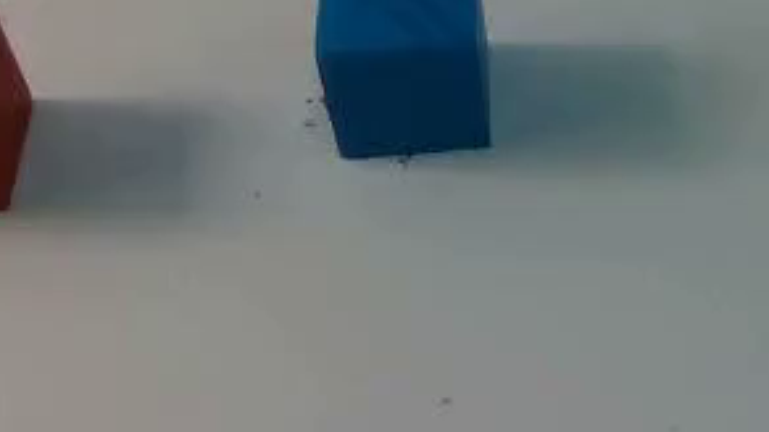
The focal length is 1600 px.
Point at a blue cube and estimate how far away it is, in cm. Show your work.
Location: (404, 48)
Edge pixels: (316, 53), (484, 43)
Span in the image = √((484 − 316)² + (53 − 43)²) = 168 px
True span ≈ 5.0 cm
Depth = focal length × true span ÷ span in the image = 1600 × 5.0 ÷ 168 = 47.6 cm
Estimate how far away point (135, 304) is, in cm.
48.3
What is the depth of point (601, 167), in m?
0.514
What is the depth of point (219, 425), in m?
0.454
